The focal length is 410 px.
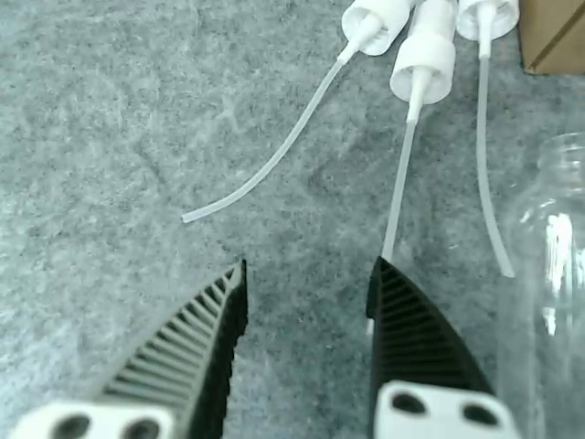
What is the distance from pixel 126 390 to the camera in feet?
0.29

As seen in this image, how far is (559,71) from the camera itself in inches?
7.07

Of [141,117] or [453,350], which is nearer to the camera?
[453,350]

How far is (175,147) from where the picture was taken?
186mm

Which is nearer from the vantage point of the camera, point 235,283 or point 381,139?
point 235,283

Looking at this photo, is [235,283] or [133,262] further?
[133,262]

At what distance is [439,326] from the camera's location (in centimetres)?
10.5

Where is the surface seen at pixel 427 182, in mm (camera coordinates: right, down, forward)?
(57, -18, 174)

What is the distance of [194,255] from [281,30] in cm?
11.4

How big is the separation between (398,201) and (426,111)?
44 mm

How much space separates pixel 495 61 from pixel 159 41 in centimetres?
15.6

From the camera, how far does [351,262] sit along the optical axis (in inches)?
6.61

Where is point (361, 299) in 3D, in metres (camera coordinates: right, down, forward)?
(0.028, 0.030, 0.164)

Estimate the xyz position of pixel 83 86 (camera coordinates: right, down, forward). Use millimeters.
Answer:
(-99, -66, 197)

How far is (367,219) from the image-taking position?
172 millimetres

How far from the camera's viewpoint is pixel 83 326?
17.0 cm

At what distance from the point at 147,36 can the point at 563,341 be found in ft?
0.73

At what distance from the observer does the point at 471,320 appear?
16.0cm

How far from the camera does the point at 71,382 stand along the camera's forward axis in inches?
6.48

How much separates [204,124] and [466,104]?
117 millimetres

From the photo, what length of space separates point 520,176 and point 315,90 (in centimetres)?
9.5
